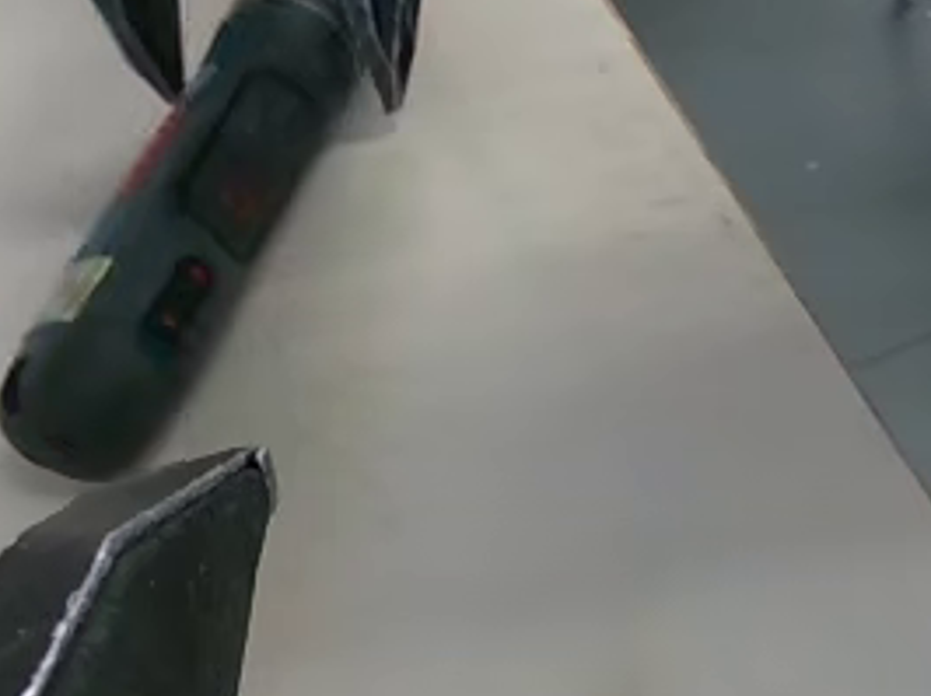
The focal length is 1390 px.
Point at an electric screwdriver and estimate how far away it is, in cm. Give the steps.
Pixel: (99, 375)
Edges: (127, 175), (258, 250)
Apparent size = sqrt((258 - 127)^2 + (250 - 175)^2) = 151 px
Physical size ≈ 3.4 cm
Distance from the camera = focal length * physical size / apparent size = 1390 * 3.4 / 151 = 31.3 cm
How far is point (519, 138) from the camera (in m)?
0.374
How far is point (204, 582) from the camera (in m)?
0.085
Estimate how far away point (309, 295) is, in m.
0.344
